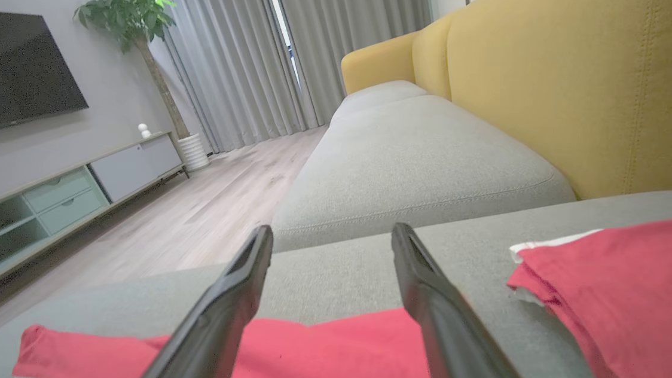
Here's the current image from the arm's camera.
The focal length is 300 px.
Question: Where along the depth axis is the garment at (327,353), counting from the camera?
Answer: 0.19 meters

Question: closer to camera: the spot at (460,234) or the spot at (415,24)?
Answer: the spot at (460,234)

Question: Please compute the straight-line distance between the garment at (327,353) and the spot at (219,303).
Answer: 0.14 meters

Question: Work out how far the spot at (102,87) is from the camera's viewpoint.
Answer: 2.57 meters

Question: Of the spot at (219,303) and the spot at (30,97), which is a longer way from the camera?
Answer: the spot at (30,97)

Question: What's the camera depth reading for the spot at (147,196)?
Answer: 2.71 meters

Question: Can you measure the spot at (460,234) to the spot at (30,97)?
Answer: 2.79 meters

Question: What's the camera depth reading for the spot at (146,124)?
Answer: 2.96 meters

